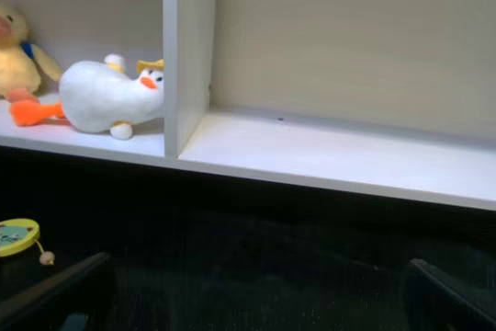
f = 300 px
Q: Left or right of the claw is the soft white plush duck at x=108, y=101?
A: Left.
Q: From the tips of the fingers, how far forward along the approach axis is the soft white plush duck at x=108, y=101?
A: About 22.9 cm.
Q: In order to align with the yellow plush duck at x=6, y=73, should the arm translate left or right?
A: Left.
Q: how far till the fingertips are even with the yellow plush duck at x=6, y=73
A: About 30.3 cm.
